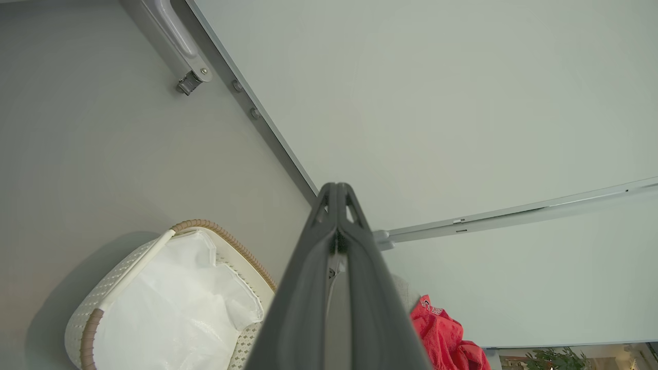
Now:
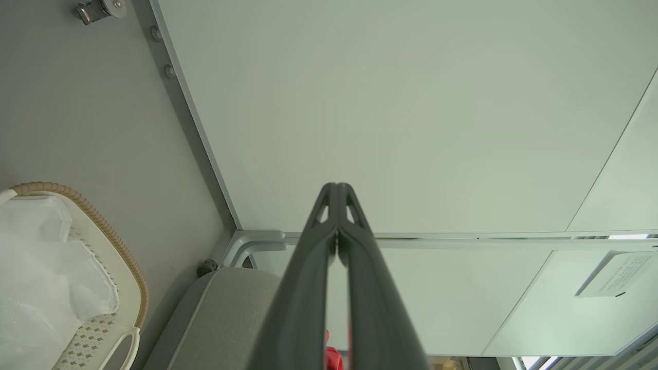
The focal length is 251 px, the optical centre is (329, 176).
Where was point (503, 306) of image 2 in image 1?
out of view
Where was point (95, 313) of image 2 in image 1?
[248, 323]
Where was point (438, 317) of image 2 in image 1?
[599, 297]
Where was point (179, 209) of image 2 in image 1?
[290, 227]
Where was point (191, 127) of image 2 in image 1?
[282, 153]
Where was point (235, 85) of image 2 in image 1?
[308, 103]
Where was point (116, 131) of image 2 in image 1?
[229, 172]
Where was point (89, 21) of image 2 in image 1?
[189, 92]
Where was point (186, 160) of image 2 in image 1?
[285, 182]
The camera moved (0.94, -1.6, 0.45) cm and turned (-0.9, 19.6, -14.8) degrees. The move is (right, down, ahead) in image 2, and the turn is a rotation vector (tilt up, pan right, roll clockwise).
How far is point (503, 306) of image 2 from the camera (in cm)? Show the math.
Match in image 1: out of view, so can't triangulate
Estimated depth ≈ 110.0 cm
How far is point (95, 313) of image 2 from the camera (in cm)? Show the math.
Match in image 1: (248, 323)
Lens distortion: too large to triangulate
Estimated depth ≈ 39.4 cm
